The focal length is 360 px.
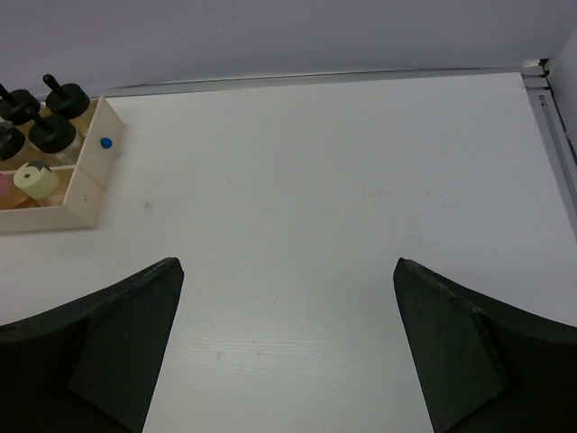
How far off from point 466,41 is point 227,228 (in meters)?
0.511

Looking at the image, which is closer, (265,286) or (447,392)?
(447,392)

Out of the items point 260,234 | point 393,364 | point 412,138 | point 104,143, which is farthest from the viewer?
point 104,143

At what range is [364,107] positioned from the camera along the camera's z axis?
1.995 feet

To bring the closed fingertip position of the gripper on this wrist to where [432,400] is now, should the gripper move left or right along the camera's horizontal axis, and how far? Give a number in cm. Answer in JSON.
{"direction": "right", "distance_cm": 4.5}

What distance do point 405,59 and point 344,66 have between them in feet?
0.358

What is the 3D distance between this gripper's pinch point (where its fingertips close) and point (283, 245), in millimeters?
358

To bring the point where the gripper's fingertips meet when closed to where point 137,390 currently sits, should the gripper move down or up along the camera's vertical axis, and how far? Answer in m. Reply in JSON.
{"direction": "down", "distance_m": 0.033}

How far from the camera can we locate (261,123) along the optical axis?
2.057ft

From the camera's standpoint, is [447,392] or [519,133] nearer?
[447,392]

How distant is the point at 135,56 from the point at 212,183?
328 mm

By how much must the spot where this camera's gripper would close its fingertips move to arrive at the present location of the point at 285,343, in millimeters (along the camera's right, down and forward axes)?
(0, 139, 294)

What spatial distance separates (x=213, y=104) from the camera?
26.34 inches

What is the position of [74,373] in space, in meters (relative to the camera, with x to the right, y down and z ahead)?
(-0.047, 0.035, 0.079)

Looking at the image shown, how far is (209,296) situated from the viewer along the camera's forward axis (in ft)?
1.599

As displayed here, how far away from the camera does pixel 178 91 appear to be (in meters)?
0.715

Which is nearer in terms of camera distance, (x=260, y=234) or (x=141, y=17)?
(x=260, y=234)

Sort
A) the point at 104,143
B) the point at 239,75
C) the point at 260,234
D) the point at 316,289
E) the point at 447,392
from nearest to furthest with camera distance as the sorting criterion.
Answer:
the point at 447,392 < the point at 316,289 < the point at 260,234 < the point at 104,143 < the point at 239,75

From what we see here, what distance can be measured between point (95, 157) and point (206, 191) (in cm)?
19.9

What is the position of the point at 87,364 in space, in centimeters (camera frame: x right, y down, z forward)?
(-4.7, 3.6, 8.3)

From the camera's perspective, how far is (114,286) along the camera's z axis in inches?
4.31

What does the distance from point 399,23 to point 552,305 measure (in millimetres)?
472

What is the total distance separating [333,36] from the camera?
614 millimetres

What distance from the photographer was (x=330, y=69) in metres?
0.675

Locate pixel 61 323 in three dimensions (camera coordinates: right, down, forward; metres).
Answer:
(-0.051, 0.025, 0.080)

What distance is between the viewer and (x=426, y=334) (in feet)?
0.362

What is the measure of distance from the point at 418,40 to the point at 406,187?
0.278 m
